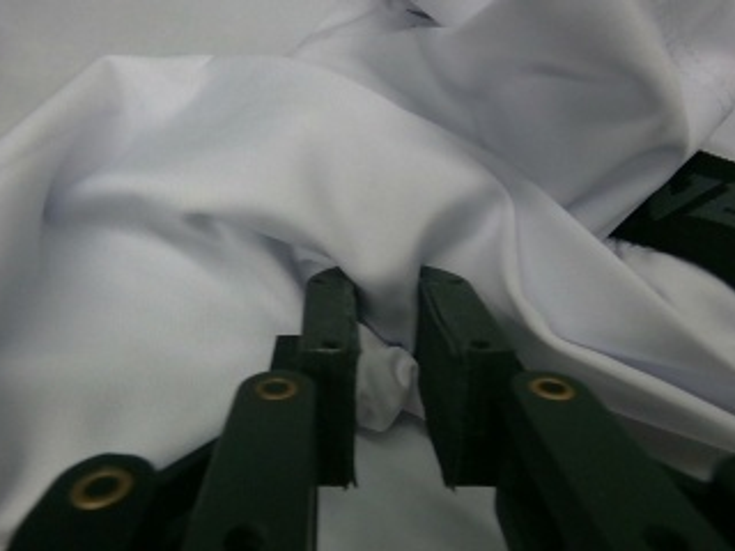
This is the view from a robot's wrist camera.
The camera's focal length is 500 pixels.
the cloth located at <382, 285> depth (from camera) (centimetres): 9.5
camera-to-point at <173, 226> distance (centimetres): 11.1
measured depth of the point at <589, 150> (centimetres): 9.5
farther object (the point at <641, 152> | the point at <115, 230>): point at <115, 230>
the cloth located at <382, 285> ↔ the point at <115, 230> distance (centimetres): 6.8
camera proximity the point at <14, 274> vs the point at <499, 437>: point at <499, 437>
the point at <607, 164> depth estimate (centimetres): 9.6
